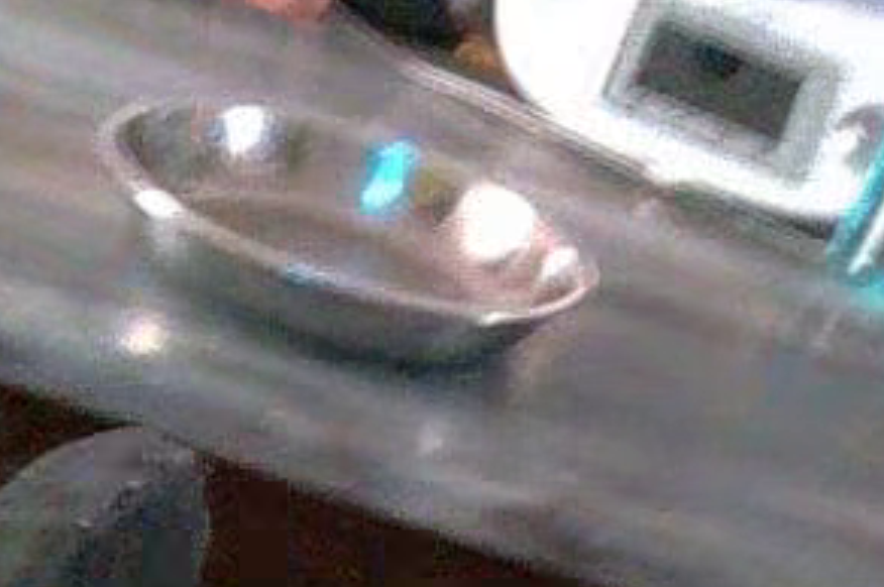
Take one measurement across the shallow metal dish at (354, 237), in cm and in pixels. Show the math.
True size ≈ 14.2 cm
Edges: (104, 137), (553, 317)
Size in the image = √((553 − 104)² + (317 − 137)²) = 484 px
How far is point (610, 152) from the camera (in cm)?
69.1
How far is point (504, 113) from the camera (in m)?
0.715
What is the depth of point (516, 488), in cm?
32.6
